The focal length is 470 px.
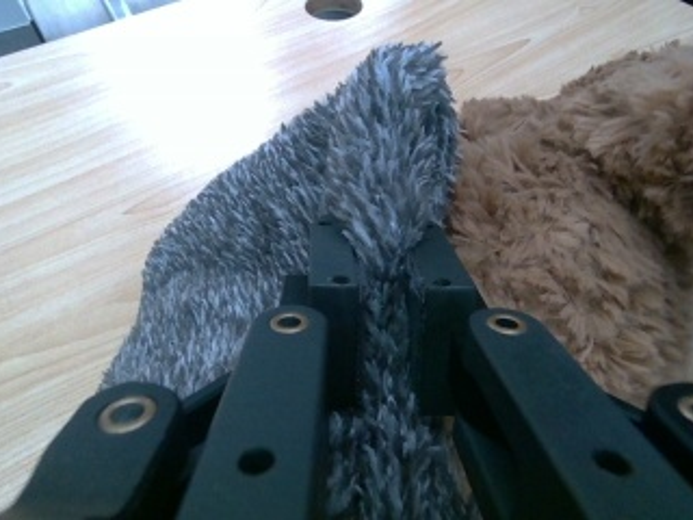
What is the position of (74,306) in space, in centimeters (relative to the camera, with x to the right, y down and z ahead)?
(-13.8, 2.4, 23.5)

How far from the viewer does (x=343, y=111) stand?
4.58 inches

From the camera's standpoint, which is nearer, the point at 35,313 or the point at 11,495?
the point at 11,495

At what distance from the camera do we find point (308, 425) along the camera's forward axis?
0.057m

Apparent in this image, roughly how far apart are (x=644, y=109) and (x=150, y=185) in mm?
252

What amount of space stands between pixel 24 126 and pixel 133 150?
8.5 centimetres

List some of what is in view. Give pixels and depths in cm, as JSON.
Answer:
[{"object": "brown fur", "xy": [577, 215], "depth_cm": 13.4}]

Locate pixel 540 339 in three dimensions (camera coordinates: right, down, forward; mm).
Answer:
(30, 12, 74)

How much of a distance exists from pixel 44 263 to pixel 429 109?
0.231 m

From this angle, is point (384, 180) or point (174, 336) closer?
point (384, 180)

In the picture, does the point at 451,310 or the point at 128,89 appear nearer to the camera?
the point at 451,310

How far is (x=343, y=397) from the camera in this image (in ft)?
0.288

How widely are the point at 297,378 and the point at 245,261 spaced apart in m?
0.081

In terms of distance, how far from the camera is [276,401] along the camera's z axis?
0.060 metres

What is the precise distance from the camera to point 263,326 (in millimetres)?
76

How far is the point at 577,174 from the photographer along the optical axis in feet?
0.465

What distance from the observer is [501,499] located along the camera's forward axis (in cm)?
6.5

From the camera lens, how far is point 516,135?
15.0 centimetres
